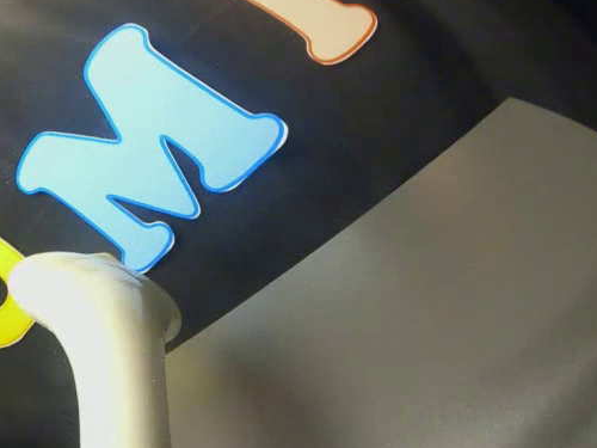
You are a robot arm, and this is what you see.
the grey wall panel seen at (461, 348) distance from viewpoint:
8 inches
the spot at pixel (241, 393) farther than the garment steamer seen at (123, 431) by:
9 inches
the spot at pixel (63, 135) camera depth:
21 inches
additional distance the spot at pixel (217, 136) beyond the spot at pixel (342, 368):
12 inches
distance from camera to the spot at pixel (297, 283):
15 inches
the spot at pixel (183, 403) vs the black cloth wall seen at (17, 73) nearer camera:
the spot at pixel (183, 403)
